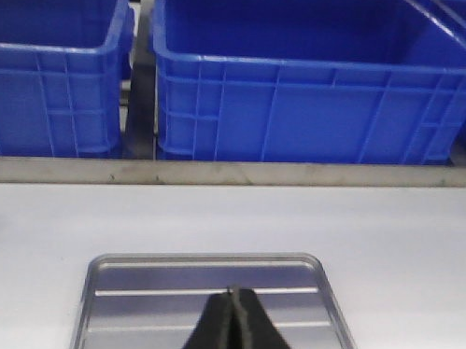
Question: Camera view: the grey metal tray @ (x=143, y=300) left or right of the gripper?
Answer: left

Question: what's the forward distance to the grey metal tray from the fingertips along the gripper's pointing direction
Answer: 27.2 cm

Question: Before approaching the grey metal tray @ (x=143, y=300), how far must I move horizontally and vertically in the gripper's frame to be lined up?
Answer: 8.0 cm left, 16.7 cm down

